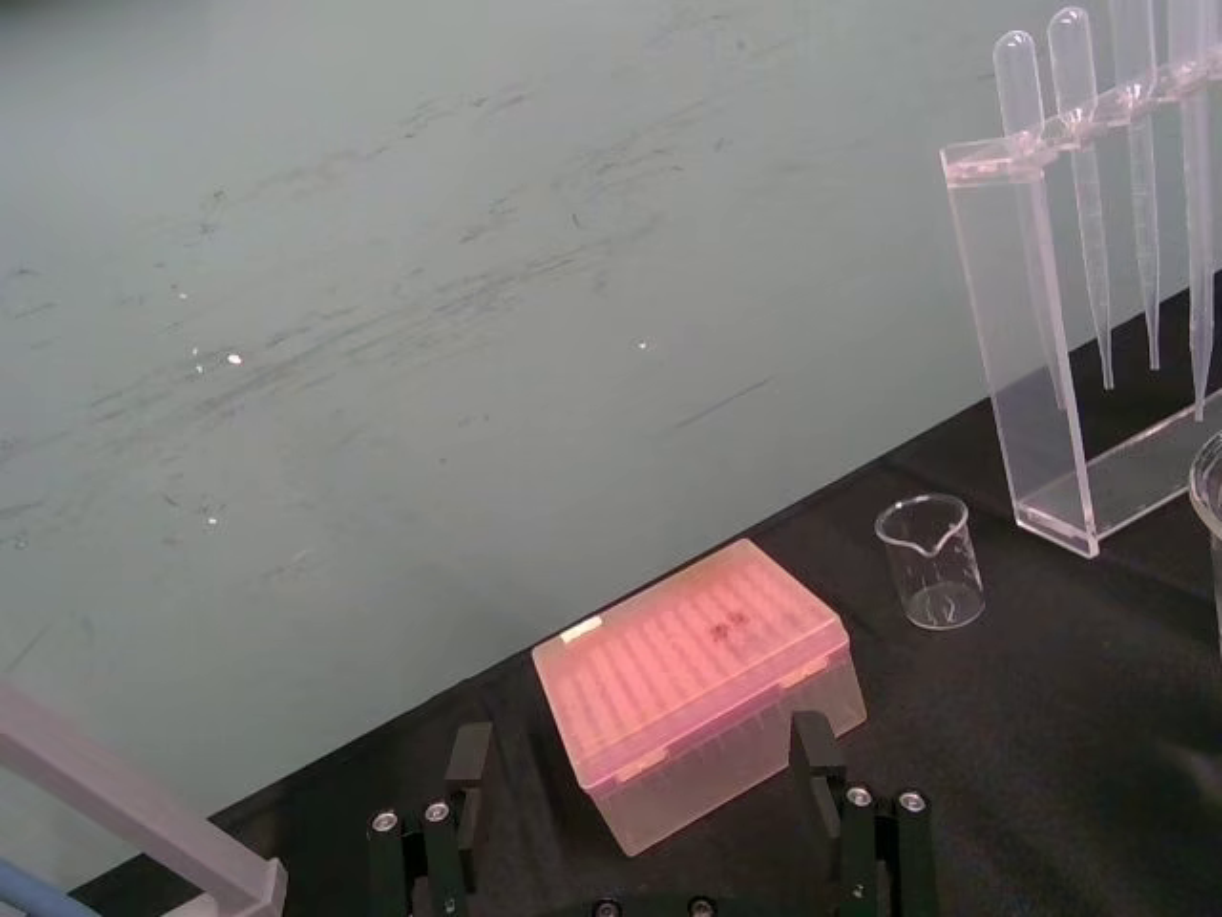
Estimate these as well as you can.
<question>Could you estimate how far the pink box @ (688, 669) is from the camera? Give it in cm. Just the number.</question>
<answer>31.0</answer>
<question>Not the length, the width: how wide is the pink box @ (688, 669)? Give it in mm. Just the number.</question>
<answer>118</answer>
